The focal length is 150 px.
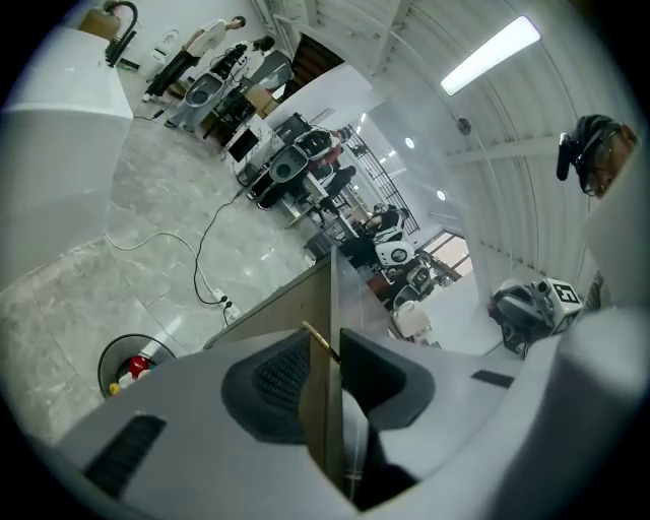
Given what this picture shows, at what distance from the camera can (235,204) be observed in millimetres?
1484

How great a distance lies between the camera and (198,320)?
63.1 cm

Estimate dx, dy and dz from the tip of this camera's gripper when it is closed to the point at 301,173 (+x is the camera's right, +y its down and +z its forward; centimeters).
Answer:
(-30.2, -109.1, 158.1)

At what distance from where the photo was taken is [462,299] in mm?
3783

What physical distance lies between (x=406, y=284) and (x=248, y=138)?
3.153m

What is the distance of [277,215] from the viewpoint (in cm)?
228.8

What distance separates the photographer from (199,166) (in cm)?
124.5

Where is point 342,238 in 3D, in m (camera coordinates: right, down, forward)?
(0.286, -0.354, 2.533)

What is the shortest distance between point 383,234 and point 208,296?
1885 millimetres

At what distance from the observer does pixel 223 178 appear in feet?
5.094

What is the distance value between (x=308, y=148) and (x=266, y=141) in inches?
24.17

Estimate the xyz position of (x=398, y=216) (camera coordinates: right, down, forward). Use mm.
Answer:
(928, -542, 1809)

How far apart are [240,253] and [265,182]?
1154mm

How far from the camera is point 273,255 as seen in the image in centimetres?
159.7

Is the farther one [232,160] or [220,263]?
[232,160]

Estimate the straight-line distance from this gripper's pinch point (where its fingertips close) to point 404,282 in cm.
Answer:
261.5

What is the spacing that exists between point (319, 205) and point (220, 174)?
73.79 inches

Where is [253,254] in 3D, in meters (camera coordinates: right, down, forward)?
(-0.657, -0.044, 1.320)

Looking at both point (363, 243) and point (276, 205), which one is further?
point (276, 205)

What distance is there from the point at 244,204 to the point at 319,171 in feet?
4.285

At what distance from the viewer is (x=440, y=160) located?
197.9cm

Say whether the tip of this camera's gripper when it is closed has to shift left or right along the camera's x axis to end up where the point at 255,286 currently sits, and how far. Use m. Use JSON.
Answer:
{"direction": "left", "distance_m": 0.552}

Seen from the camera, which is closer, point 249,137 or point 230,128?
point 249,137

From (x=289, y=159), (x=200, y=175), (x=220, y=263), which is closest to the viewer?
(x=220, y=263)

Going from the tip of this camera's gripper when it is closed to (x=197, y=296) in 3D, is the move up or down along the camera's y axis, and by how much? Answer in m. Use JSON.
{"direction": "down", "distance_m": 0.152}

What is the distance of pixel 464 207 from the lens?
7.301 feet

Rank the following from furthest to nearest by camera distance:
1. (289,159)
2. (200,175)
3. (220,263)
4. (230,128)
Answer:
(230,128) → (289,159) → (200,175) → (220,263)
